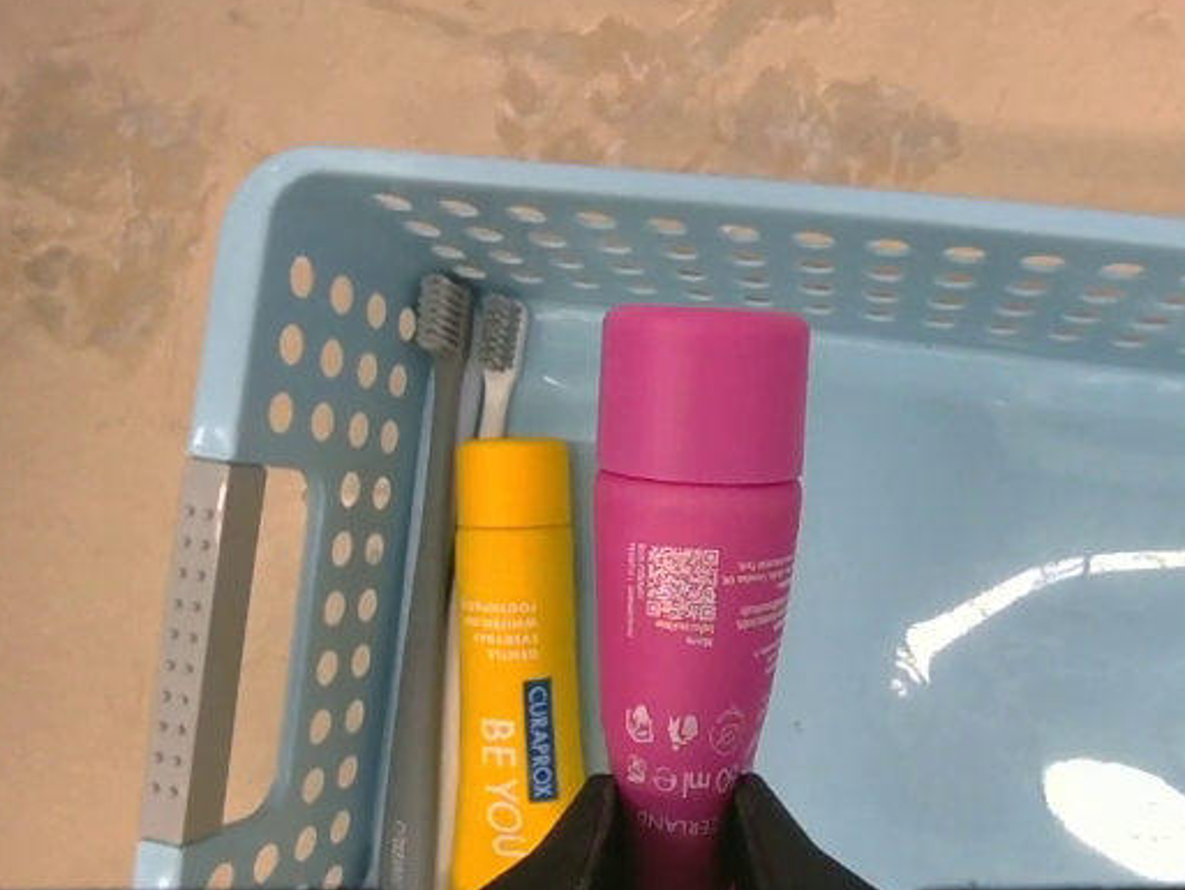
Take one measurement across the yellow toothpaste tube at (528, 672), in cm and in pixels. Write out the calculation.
Real span ~ 2.9 cm
Endpoints: (459, 672), (575, 673)
Apparent span = sqrt((575 - 459)**2 + (673 - 672)**2) = 116 px
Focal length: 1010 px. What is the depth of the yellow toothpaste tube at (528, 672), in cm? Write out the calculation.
Depth = focal length * real span / apparent span = 1010 * 2.9 / 116 = 25.2 cm
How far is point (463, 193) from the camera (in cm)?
20.1
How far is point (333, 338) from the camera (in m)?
0.229
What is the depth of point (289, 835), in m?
0.239
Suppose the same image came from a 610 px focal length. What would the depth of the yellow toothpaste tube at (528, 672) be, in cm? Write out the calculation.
Depth = focal length * real span / apparent span = 610 * 2.9 / 116 = 15.2 cm
